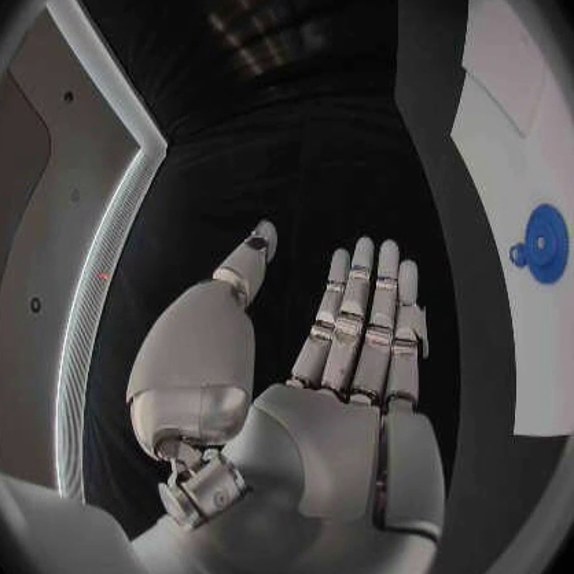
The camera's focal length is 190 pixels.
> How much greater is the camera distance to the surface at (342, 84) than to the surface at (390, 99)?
119 millimetres.
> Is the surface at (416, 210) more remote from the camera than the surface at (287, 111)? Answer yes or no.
No.
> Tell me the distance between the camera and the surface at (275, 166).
816 millimetres.
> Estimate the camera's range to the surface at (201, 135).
1141 millimetres.
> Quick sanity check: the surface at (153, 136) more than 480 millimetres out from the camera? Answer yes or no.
Yes.
